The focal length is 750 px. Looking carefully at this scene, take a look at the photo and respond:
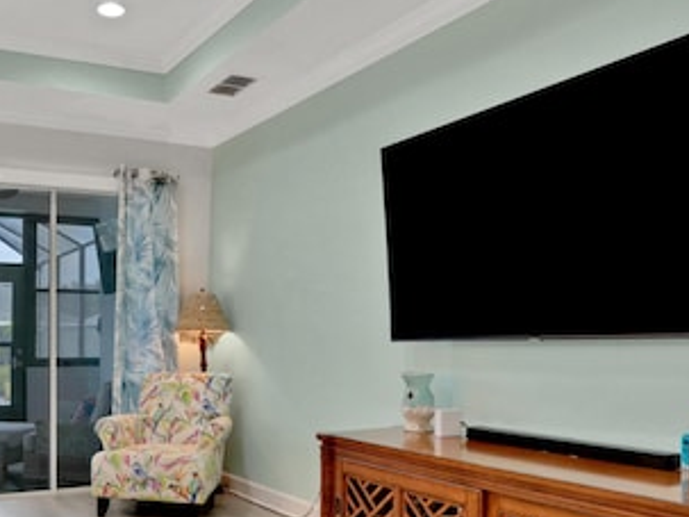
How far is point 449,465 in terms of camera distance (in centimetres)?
276

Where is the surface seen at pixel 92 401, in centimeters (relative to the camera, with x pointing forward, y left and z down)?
(513, 181, 103)

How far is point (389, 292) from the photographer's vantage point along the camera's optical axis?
12.2ft

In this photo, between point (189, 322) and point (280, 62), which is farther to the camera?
point (189, 322)

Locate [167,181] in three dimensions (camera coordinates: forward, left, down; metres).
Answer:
(5.36, 1.28, -0.56)

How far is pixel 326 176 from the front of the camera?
175 inches

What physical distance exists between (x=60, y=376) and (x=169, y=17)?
8.33 feet

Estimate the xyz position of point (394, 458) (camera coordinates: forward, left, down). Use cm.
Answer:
(300, -19, 80)

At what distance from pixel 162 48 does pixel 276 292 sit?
164cm

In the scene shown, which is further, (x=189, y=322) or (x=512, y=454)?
(x=189, y=322)

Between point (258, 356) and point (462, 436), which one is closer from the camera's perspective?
point (462, 436)

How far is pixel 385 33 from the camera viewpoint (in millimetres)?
3961

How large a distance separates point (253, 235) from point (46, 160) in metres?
1.52

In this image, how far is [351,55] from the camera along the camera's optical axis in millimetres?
4202

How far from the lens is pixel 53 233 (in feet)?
16.6

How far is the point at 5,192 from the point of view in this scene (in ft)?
16.0

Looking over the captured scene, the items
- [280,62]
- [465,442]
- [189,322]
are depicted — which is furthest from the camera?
[189,322]

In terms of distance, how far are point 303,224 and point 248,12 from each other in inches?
49.8

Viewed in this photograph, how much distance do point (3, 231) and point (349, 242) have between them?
2.43 meters

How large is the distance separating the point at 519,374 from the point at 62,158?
134 inches

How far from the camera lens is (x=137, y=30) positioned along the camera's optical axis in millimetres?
4247

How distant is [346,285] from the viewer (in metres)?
4.22

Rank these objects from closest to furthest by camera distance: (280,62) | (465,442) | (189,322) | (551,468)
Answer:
(551,468) < (465,442) < (280,62) < (189,322)
